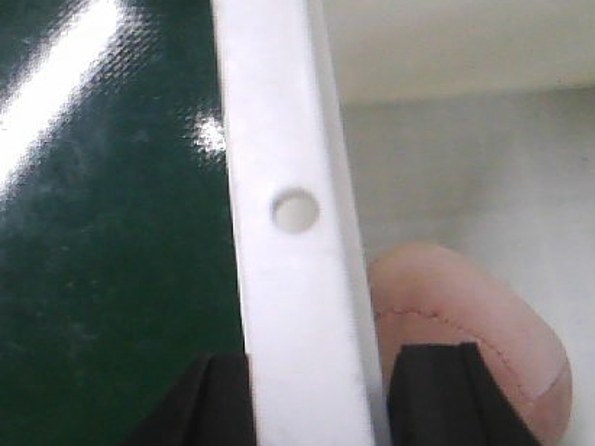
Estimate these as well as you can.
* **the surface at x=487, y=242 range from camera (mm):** 330
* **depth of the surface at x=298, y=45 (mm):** 116
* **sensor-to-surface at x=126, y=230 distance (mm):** 338
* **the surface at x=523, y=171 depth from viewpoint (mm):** 342
